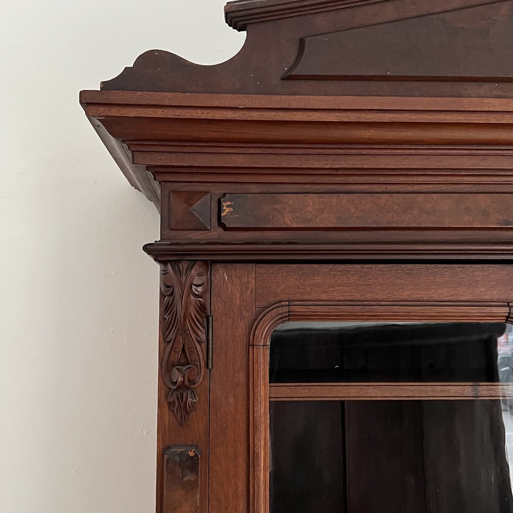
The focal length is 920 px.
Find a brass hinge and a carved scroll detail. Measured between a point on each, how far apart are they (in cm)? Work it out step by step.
Brass hinge: pixel (209, 342), depth ≈ 121.2 cm
Carved scroll detail: pixel (183, 333), depth ≈ 121.2 cm
Gap in the image plane ≈ 3.6 cm
Depth gap = 121.2 - 121.2 = 0.0 cm
Straight-line distance = sqrt(gap in the image plane^2 + depth gap^2) = sqrt(3.6^2 + 0.0^2) = 3.6 cm
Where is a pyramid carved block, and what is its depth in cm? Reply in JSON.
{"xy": [189, 210], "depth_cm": 122.2}
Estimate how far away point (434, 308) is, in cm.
122.7
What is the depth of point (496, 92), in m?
1.218
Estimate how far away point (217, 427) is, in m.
1.205
